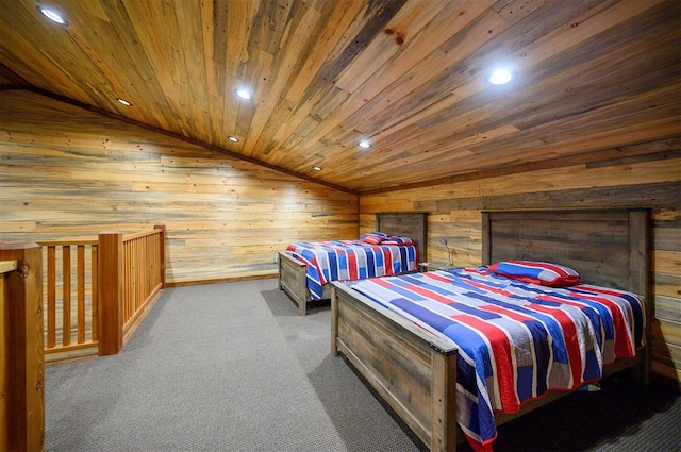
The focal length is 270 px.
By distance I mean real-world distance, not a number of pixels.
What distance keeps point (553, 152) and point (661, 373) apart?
71.4 inches

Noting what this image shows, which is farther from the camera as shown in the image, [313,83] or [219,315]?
[219,315]

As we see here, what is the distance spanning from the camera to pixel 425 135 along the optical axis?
2.56 meters

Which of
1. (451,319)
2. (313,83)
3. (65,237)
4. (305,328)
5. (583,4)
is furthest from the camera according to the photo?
(65,237)

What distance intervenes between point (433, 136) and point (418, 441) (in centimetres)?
231

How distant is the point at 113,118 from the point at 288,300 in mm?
3912

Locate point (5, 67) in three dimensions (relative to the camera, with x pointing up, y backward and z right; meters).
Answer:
(1.97, -3.40, -4.16)

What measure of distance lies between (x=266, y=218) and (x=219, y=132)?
179 centimetres

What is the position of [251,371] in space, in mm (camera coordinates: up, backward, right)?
(-1133, -2129, -691)

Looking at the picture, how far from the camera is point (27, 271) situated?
126 cm

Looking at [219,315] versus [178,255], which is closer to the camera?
[219,315]

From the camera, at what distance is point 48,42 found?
8.07ft

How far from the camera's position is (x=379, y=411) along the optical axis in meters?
1.70

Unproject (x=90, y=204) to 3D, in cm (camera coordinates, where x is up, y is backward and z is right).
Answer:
(32, -416, -379)

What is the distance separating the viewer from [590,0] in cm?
105

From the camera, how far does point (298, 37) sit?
5.29 feet

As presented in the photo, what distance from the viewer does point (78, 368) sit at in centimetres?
216

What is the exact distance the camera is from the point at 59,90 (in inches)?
150

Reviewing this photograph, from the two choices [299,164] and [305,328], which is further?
[299,164]

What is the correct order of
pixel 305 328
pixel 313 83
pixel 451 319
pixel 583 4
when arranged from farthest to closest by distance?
pixel 305 328 → pixel 313 83 → pixel 451 319 → pixel 583 4

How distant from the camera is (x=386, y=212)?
16.5ft

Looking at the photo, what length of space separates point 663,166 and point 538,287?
116 centimetres

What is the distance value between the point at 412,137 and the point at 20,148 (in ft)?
17.6
